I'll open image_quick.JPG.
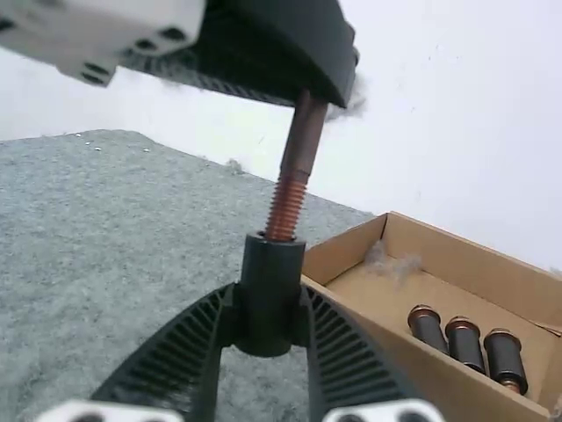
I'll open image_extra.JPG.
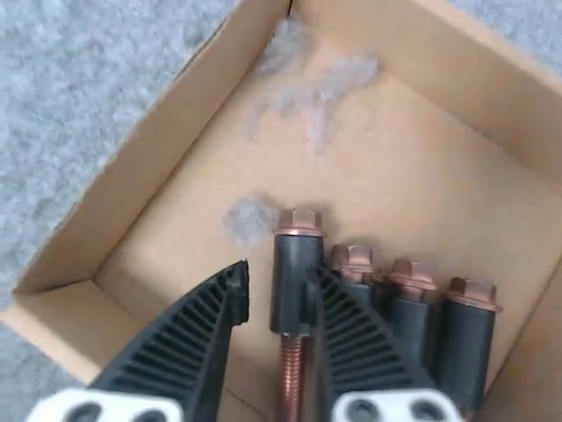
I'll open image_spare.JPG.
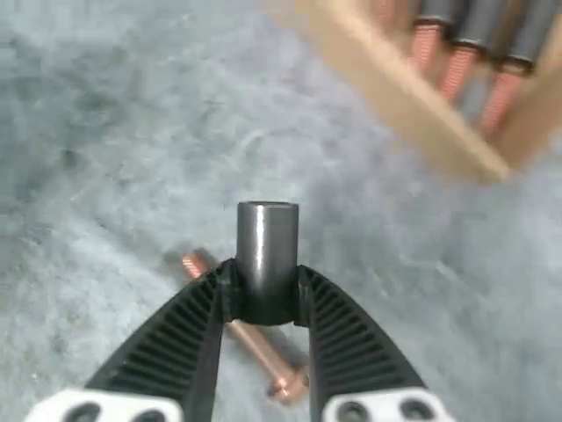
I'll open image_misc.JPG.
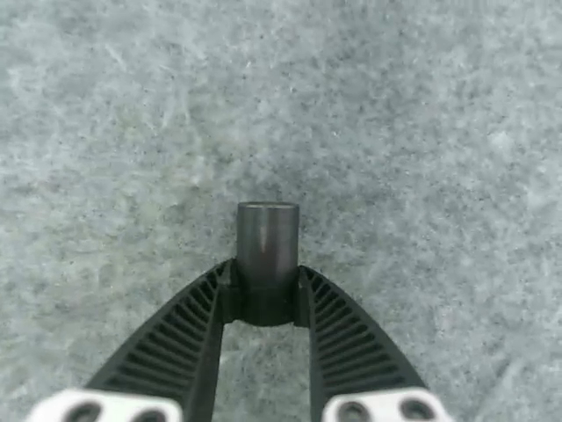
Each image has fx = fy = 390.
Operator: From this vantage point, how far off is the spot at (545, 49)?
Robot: 15.4 centimeters
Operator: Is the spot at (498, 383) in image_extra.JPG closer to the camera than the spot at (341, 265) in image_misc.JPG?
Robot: nope
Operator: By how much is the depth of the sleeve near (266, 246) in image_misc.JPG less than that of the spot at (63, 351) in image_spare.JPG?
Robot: 4.2 centimeters
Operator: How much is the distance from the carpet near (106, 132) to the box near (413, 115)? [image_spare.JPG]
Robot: 12.1 centimeters
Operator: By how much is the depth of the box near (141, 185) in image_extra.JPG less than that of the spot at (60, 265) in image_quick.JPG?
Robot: 13.0 centimeters
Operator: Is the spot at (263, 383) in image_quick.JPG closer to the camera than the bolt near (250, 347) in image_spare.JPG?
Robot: nope
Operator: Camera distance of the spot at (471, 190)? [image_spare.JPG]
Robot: 17.7 centimeters
